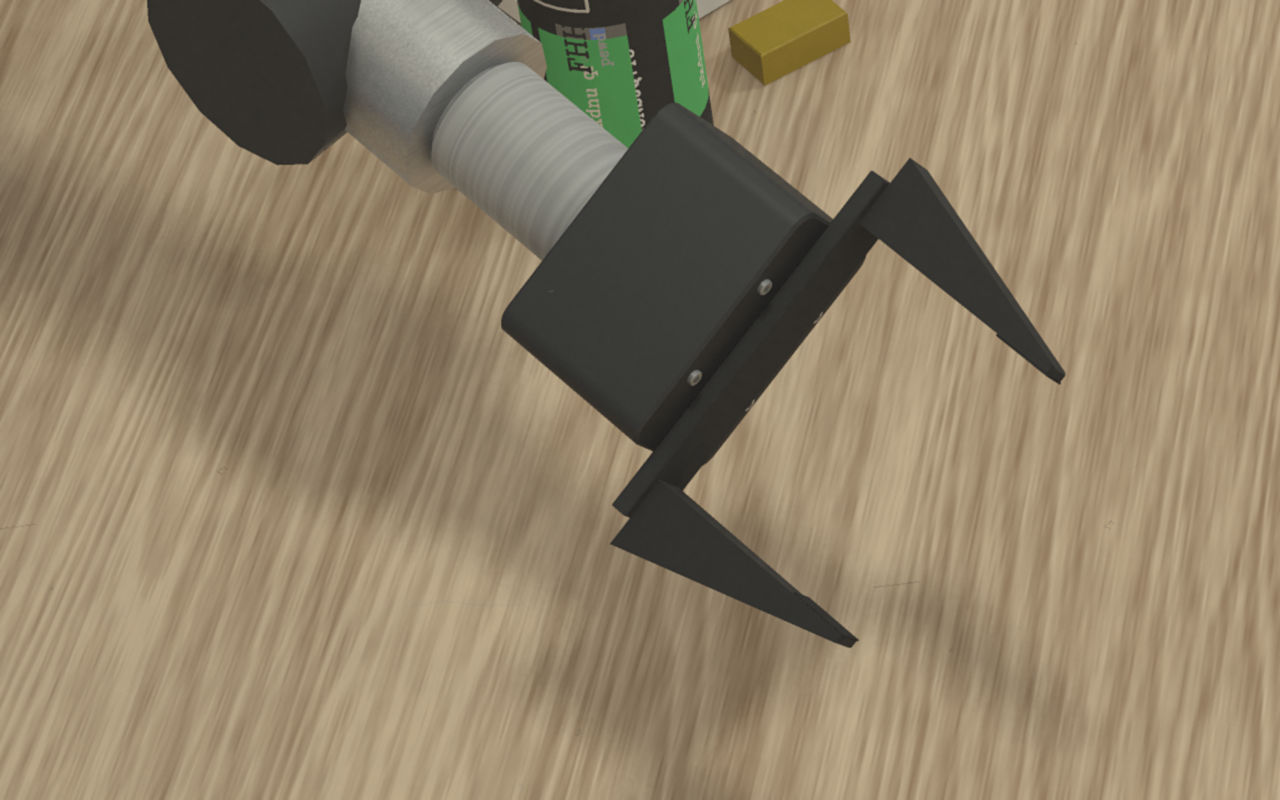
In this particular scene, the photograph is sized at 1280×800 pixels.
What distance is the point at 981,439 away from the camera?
5.010ft

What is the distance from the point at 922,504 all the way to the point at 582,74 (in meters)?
0.22

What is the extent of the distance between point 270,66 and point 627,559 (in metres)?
0.25

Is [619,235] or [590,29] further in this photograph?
[590,29]

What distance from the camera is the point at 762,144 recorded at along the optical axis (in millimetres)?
1657

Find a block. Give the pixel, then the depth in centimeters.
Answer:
(788, 37), 167.7 centimeters

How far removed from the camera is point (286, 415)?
1579 millimetres

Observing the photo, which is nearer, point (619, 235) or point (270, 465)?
point (619, 235)

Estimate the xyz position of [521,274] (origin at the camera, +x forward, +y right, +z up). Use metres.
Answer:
(1.620, -0.044, 0.047)

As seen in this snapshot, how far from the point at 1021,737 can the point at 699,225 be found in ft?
0.79

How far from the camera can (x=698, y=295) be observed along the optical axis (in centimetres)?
128.0

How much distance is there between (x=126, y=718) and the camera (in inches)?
58.22

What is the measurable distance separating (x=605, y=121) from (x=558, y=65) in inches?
1.13

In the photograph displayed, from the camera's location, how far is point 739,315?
50.43 inches

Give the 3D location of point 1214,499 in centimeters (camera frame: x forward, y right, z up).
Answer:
(149.2, 19.8, -3.4)

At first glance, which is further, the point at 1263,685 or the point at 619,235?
the point at 1263,685

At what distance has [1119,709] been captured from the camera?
1428mm

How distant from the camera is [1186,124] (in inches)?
64.42
